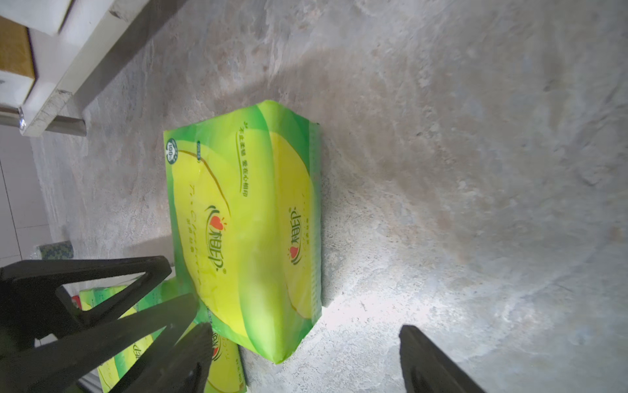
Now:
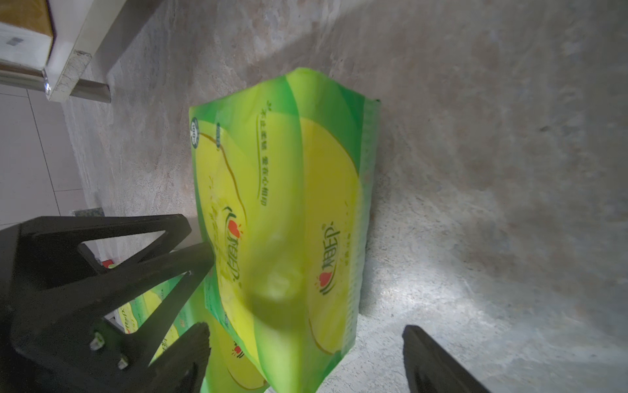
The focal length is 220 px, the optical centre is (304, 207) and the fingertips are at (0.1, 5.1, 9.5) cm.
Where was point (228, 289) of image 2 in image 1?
[210, 281]
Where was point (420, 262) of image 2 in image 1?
[357, 243]
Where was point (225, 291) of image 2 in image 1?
[205, 286]
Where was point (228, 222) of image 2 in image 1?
[211, 219]
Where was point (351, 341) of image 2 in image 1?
[317, 312]
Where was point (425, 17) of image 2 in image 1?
[338, 63]
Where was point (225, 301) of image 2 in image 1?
[206, 296]
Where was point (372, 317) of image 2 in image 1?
[328, 298]
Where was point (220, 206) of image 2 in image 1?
[202, 208]
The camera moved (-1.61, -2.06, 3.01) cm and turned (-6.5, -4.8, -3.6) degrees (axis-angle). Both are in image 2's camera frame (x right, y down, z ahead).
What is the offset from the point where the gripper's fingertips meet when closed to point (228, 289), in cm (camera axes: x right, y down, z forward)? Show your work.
Same point in image 1: (210, 281)
Lens distortion: small
With the camera's turn undone = (210, 281) rotated by (6.5, 4.8, 3.6) degrees = (230, 247)
Disparity in y = 247 - 289 = -42 px
Pixels from centre = 247 - 207 = 40 px
Depth = (focal length * move down - pixels from centre * move ahead) / disparity = (220 * (-2.06) - 40 * 3.01) / (-42) = (-453.2 - 120.4) / (-42) = -573.6 / (-42) = 13.7 cm
Right of the camera ≈ -4.6 cm
Down from the camera ≈ 4.6 cm
From the fingertips = (right, down, depth) - fingertips = (-4.6, 4.6, 13.7) - (0.1, 5.1, 9.5) = (-4.7, -0.5, 4.2) cm
Between the fingers? no
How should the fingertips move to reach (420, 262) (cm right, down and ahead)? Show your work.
Same point in image 1: (357, 243)
Lens distortion: small
With the camera's turn undone = (357, 243) rotated by (6.5, 4.8, 3.6) degrees = (374, 222)
Disparity in x = 374 - 420 = -46 px
Pixels from centre = 374 - 304 = 70 px
Depth = (focal length * move right - pixels from centre * move ahead) / disparity = (220 * (-1.61) - 70 * 3.01) / (-46) = (-354.2 - 210.7) / (-46) = -564.9 / (-46) = 12.3 cm
Right of the camera ≈ 6.5 cm
Down from the camera ≈ 2.9 cm
From the fingertips = (right, down, depth) - fingertips = (6.5, 2.9, 12.3) - (0.1, 5.1, 9.5) = (6.4, -2.2, 2.8) cm
Between the fingers? no
